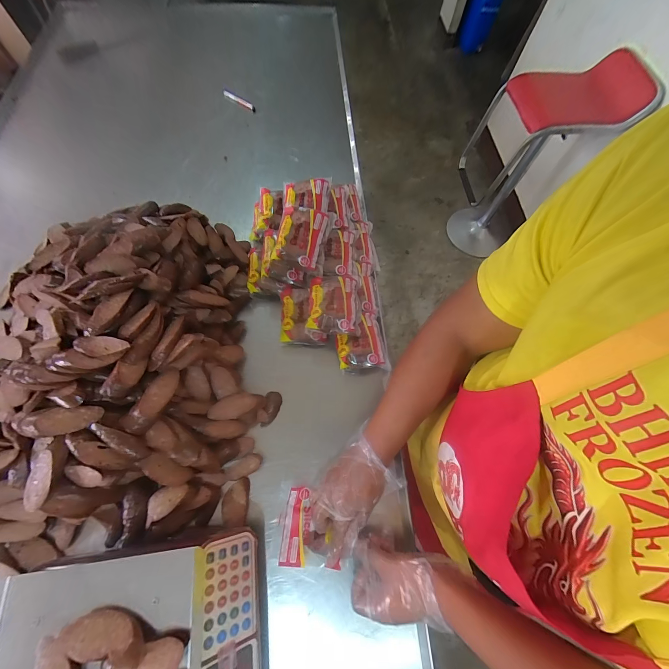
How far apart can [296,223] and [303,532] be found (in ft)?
1.938

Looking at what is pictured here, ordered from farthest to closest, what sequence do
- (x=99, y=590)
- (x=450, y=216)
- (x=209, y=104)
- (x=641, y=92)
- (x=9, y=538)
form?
(x=450, y=216)
(x=641, y=92)
(x=209, y=104)
(x=9, y=538)
(x=99, y=590)

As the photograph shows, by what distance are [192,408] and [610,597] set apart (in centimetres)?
55.9

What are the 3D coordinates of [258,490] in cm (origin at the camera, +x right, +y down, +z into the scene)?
(-14.2, 28.9, 53.3)

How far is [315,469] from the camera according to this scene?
21.77 inches

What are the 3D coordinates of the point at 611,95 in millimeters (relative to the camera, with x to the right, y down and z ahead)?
(1183, -1024, 1228)

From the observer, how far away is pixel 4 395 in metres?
0.448

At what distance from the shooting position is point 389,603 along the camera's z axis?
0.412 metres

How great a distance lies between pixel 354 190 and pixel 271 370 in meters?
0.551

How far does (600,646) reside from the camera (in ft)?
0.645

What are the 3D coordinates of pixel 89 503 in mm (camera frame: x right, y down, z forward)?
(-391, 269, 458)

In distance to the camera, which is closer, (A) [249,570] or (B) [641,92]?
(A) [249,570]

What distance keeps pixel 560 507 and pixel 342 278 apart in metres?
0.496

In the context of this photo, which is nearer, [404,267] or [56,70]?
[56,70]

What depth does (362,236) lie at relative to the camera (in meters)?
0.717

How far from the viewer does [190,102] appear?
1.050 meters

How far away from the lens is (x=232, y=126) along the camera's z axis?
39.97 inches

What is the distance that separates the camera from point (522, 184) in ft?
5.517

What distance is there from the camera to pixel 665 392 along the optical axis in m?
0.174

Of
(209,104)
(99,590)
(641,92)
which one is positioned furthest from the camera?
(641,92)

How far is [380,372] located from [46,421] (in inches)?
22.07

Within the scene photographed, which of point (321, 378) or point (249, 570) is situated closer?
point (249, 570)

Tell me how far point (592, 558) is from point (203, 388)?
552 millimetres
